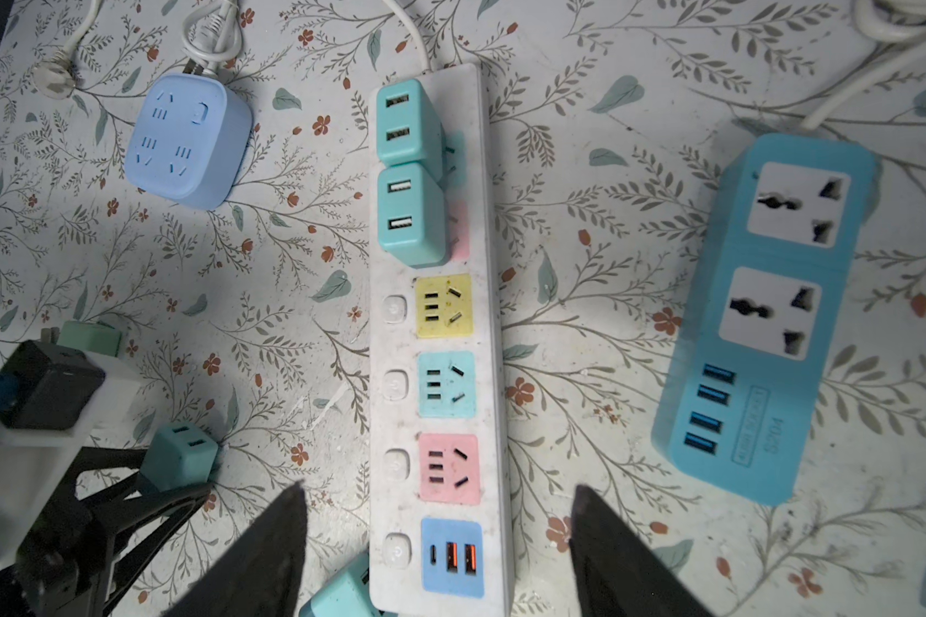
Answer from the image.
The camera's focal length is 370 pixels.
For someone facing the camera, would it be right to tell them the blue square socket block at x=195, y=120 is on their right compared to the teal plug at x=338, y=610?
yes

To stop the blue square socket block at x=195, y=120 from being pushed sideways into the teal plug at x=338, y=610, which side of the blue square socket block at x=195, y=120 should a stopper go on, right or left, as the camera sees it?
right

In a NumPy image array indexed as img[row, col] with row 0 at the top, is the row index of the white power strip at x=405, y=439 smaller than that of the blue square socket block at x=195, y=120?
no

